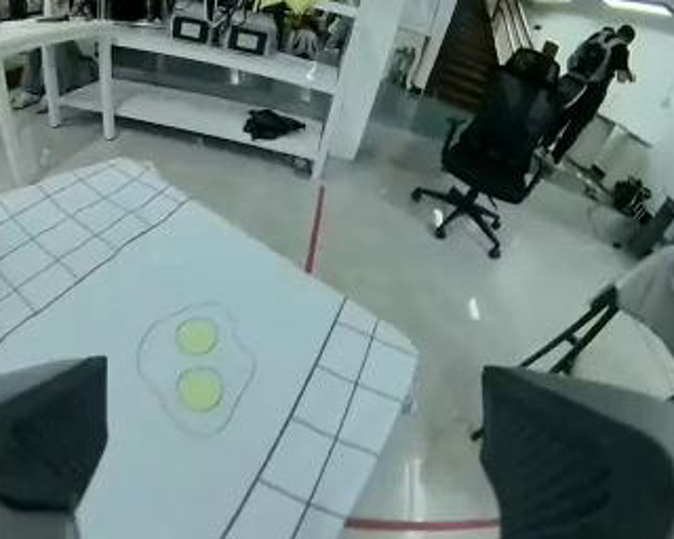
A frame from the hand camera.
How much distance separates the camera from the spot at pixel (443, 352) (m)? No need to be exact. Just the number. Answer: 1.3
Determine whether the spot at pixel (487, 116) is positioned at a distance of less than 0.91 m from the camera. Yes or no? Answer: No
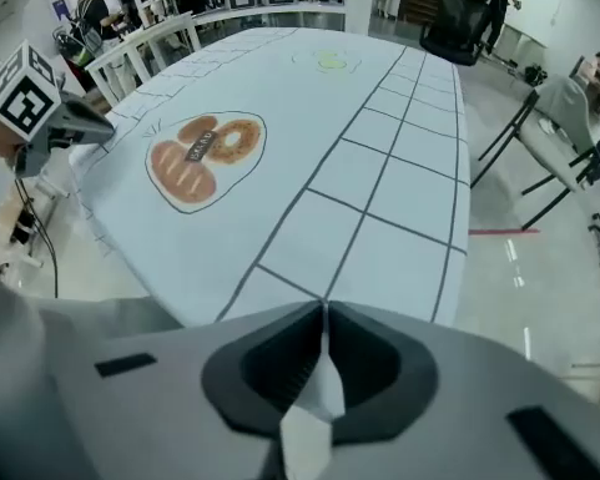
Determine whether the spot at pixel (357, 233) is positioned at a distance of less than 0.073 m from the camera. Yes or no? Answer: No
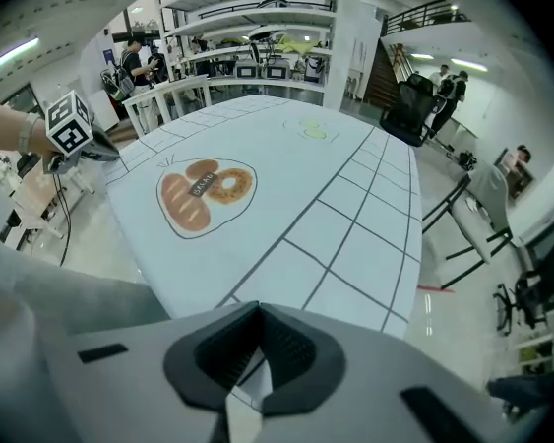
Determine whether the spot at pixel (219, 282) is positioned at a distance of less than 0.047 m from the camera. Yes or no? Answer: No
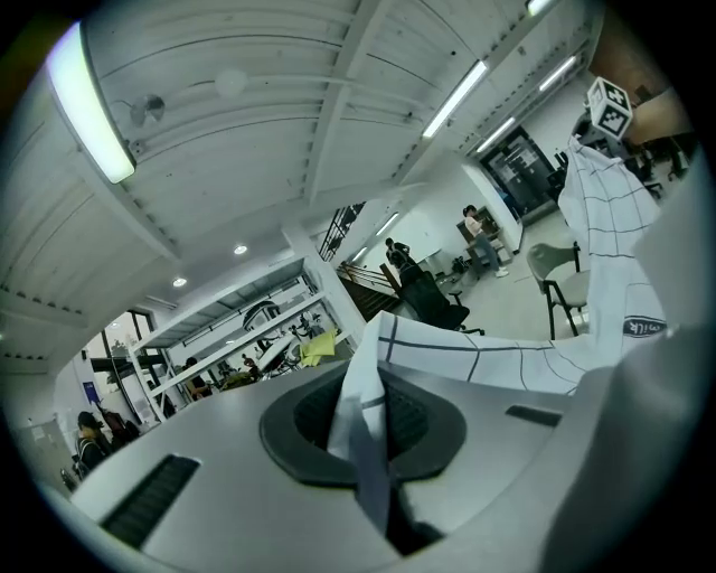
Determine whether the spot at pixel (347, 159) is positioned at a distance of less than 1.2 m from the camera. Yes or no? Answer: No
